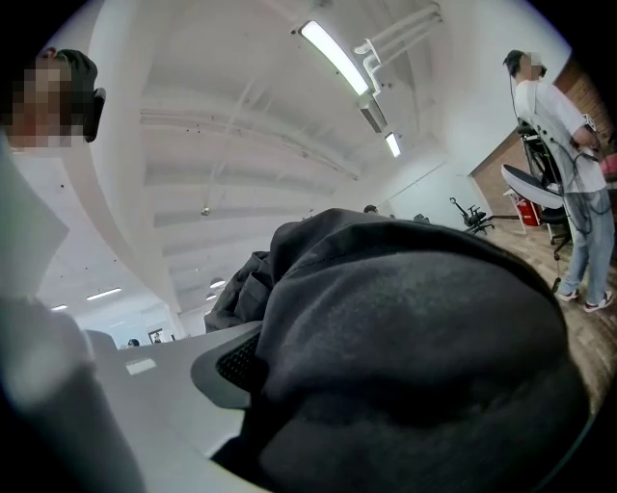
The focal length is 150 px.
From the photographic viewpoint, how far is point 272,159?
2.759 metres

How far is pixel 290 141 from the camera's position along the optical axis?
234.7cm

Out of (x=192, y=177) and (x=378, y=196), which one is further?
(x=378, y=196)

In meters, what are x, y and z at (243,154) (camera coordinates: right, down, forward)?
(-1.214, -1.739, 2.294)

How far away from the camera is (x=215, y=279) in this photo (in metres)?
4.474

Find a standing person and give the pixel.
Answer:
(564, 145)

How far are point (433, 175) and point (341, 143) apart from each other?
3091mm

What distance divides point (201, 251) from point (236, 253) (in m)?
1.535

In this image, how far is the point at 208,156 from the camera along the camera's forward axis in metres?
1.941

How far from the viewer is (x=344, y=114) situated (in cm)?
217.8

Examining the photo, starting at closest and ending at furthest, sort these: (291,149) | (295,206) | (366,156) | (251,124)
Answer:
(251,124) < (291,149) < (366,156) < (295,206)

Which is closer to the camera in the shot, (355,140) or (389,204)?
(355,140)

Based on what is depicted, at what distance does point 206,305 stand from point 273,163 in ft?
24.944

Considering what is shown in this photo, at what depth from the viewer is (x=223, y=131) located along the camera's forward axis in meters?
1.562

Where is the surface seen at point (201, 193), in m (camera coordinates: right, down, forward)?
(-2.252, -1.165, 2.558)

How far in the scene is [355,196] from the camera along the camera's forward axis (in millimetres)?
5151

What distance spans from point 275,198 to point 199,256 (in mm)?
3361

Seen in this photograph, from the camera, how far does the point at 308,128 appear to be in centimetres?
229.0
